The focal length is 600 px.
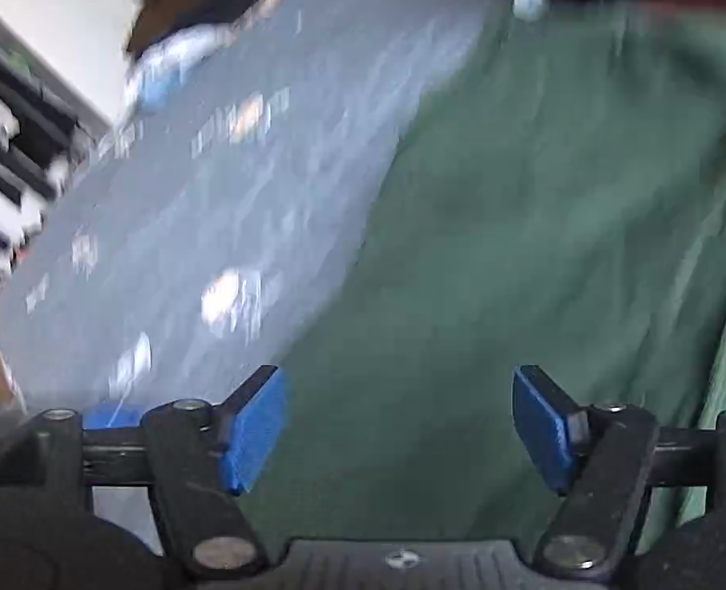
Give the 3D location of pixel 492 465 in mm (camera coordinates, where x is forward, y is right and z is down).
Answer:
(207, 46, 63)

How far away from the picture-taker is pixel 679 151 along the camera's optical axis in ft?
0.693

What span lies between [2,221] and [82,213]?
1844 millimetres

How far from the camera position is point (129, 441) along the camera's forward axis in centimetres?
9.0

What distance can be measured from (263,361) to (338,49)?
47.6 cm

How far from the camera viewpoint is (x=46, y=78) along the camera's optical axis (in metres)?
2.256

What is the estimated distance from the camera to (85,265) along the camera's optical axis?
92.8 centimetres

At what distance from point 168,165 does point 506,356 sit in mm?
830

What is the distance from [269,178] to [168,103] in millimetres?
667

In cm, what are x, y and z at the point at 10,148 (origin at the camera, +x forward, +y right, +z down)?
(241.3, -169.4, -65.2)

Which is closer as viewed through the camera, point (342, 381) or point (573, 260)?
point (573, 260)

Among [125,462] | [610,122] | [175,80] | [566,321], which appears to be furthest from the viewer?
[175,80]

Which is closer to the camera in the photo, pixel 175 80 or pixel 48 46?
pixel 175 80

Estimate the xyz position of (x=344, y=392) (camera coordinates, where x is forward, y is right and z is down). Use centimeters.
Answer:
(27.1, -0.9, 4.5)

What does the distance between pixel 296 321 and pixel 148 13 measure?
175.8 cm

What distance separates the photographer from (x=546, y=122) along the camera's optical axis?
0.886 feet

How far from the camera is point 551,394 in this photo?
0.114m

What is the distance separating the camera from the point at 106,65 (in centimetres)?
236.6

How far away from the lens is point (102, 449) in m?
0.088

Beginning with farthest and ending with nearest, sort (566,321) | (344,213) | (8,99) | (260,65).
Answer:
(8,99) → (260,65) → (344,213) → (566,321)

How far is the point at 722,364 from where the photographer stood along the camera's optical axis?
0.152 meters

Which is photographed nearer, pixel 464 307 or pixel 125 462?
pixel 125 462

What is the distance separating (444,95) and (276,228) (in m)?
0.292
